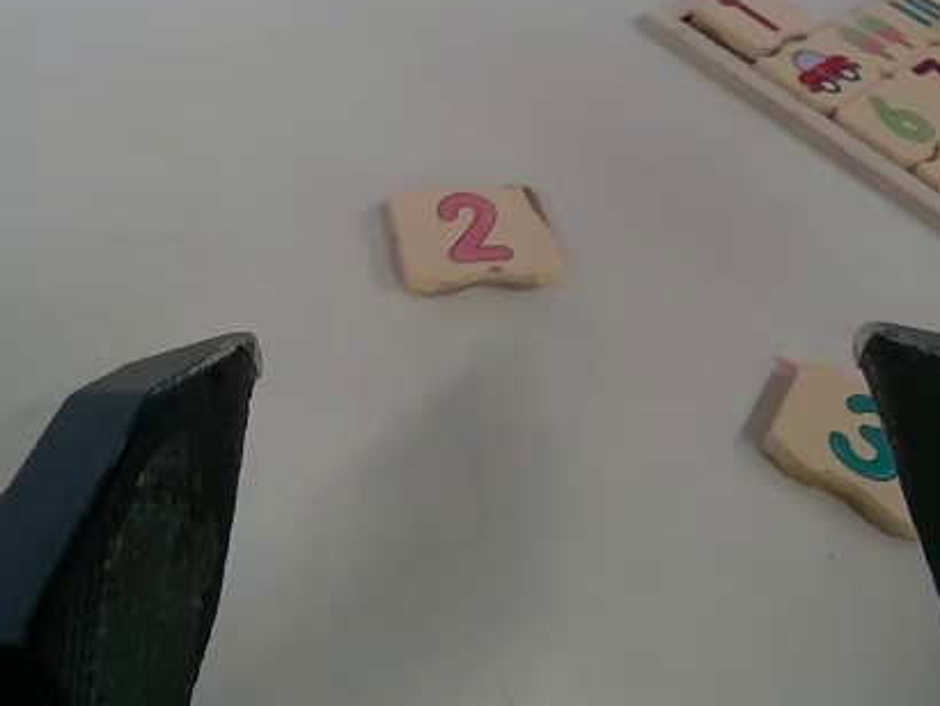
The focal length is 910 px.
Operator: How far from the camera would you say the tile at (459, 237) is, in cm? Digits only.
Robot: 19.5
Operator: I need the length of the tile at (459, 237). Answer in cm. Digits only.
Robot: 3.6
